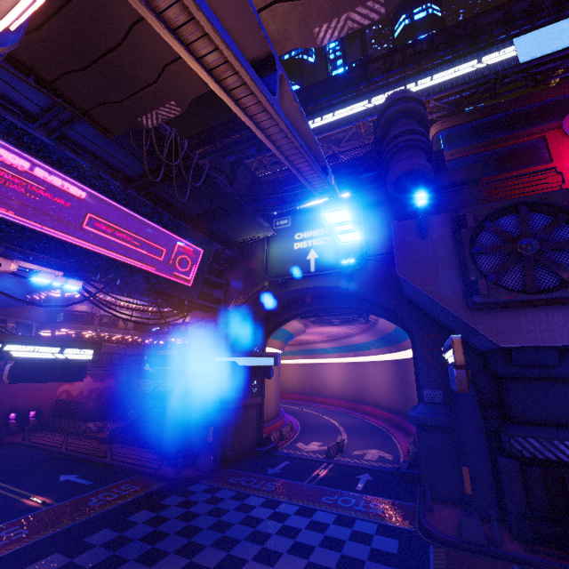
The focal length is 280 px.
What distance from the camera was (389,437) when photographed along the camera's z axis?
28.3 meters

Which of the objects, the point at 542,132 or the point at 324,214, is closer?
the point at 324,214

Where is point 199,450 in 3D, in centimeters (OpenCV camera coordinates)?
(-616, 1204, 2066)

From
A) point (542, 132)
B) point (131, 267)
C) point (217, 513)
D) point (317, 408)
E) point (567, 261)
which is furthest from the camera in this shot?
point (317, 408)

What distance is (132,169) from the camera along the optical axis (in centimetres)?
1416

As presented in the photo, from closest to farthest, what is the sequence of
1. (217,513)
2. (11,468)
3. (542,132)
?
(217,513) < (11,468) < (542,132)

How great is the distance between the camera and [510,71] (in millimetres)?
32656

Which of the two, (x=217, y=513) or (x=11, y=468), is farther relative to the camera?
(x=11, y=468)

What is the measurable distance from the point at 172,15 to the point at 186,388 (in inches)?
949

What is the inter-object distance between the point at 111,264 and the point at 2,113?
22.5 ft

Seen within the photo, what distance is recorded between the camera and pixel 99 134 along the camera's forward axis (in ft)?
39.8

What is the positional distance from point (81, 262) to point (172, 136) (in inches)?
286

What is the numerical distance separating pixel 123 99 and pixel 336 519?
17.3 m

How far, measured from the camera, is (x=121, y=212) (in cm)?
1453

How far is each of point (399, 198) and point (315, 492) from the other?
61.7 ft

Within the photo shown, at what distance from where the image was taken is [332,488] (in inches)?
630

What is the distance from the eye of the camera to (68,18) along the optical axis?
18.1 ft

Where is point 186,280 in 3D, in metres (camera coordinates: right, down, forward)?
(-6.57, -0.27, 19.02)

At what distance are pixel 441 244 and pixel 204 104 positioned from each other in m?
80.3

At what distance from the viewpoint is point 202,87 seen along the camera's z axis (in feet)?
22.3

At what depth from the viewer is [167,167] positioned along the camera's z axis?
1377 cm

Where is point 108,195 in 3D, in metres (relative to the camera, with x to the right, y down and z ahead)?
(-8.56, -4.36, 13.87)

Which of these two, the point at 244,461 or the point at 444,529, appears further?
the point at 244,461
